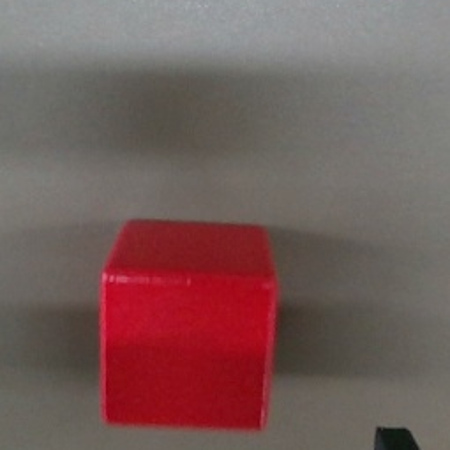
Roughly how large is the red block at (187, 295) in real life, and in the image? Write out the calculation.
Actual size ≈ 6.4 cm
Edges: (182, 426), (191, 224)
Apparent size = √((191 - 182)² + (426 - 224)²) = 202 px
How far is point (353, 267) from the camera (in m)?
0.240
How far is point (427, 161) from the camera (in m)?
0.230
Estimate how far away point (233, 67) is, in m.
0.222
